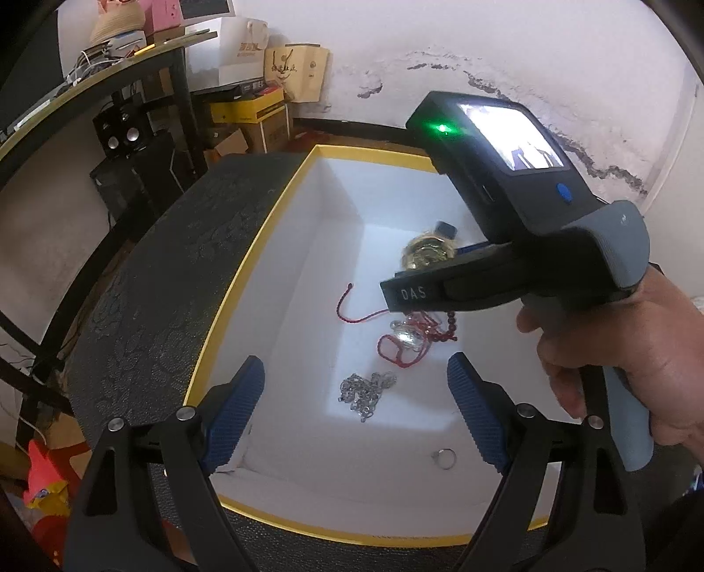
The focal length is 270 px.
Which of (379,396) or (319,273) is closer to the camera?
(379,396)

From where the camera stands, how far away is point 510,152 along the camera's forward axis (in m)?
0.085

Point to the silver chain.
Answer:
[365,391]

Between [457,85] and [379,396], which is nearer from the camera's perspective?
[379,396]

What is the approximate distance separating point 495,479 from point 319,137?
1495mm

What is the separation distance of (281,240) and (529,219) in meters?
0.183

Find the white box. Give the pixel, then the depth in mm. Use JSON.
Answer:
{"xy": [308, 246], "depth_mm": 297}

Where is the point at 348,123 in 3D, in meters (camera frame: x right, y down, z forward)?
(-0.026, -0.955, 1.402)

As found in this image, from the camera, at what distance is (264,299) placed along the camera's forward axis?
0.653ft

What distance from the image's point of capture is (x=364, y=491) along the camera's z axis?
16.6cm

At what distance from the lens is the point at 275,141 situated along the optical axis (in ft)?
3.918

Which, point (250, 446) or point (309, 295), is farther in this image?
point (309, 295)

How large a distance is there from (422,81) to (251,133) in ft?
2.999

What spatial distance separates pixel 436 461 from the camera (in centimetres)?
18.0

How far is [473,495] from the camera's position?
0.158 m

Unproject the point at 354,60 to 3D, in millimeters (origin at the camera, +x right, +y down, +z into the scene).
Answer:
(7, -1201, 1073)

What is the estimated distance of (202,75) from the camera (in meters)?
0.743

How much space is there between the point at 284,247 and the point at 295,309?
6.7 cm

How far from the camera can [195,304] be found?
261 millimetres
